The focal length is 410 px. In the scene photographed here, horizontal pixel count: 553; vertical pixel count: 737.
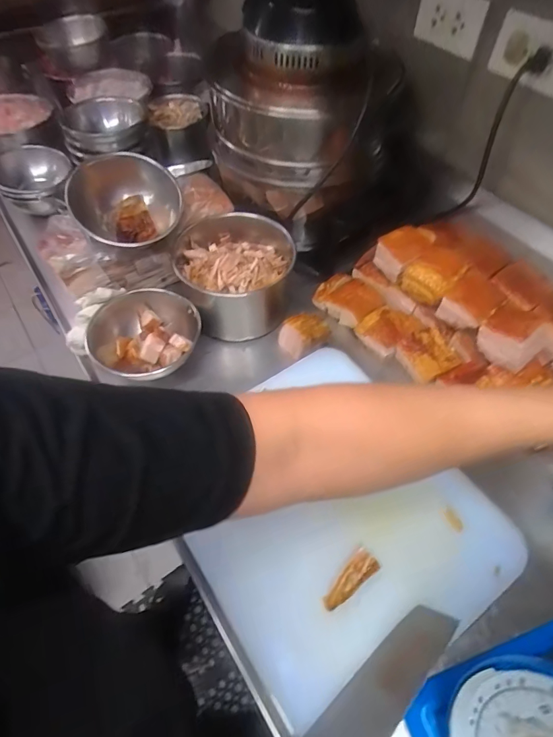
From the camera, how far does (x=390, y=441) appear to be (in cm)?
29.8

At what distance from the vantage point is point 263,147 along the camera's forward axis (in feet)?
2.387

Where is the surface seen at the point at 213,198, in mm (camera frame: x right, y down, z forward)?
(-110, -297, 710)

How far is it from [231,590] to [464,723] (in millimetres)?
267

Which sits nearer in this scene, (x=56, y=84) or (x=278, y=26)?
(x=278, y=26)

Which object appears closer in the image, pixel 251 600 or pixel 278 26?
pixel 251 600

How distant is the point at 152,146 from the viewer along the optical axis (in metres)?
0.970

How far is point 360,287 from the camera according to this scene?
723 millimetres

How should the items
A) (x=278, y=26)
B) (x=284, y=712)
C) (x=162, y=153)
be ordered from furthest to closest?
(x=162, y=153)
(x=278, y=26)
(x=284, y=712)

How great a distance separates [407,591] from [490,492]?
218 mm

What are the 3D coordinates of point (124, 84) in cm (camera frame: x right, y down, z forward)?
(-37.9, -70.9, 101.5)

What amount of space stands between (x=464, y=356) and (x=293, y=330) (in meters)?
0.279

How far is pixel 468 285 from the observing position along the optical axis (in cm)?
64.7

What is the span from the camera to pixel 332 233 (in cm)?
75.6

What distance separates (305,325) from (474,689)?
18.58 inches

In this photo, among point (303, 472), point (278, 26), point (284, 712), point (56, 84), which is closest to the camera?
point (303, 472)

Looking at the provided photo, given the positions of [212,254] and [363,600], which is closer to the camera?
[363,600]

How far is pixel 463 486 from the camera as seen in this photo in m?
0.521

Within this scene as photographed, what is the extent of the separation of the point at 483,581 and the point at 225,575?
309 mm

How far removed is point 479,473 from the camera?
0.616 m

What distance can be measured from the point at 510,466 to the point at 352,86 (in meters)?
0.601

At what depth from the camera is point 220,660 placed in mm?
1120

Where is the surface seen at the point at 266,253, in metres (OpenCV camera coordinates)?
(-0.017, -0.202, 0.716)
